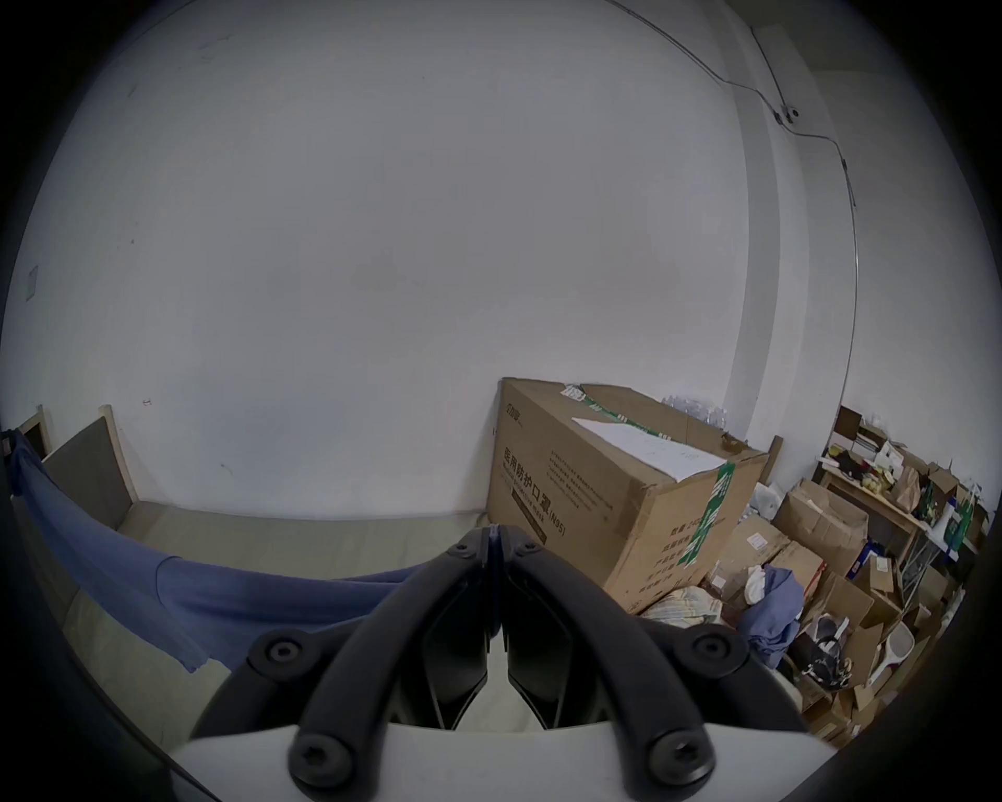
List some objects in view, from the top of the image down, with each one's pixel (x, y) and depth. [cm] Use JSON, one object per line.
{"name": "clear plastic bag", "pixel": [706, 412], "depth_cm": 137.2}
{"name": "white paper sheet", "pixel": [680, 461], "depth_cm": 46.6}
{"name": "large cardboard box", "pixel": [642, 533], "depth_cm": 41.4}

